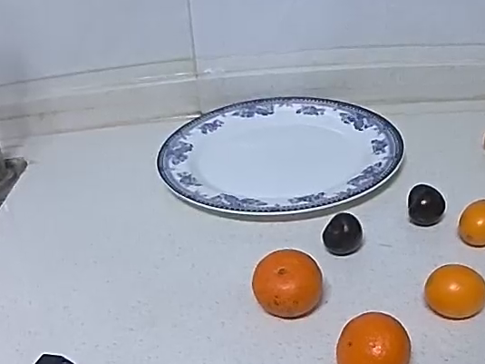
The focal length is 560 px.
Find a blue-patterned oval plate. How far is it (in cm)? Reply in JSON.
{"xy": [270, 156], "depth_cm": 49.9}
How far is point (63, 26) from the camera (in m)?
0.532
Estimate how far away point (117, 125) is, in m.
0.579
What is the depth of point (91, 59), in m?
0.556
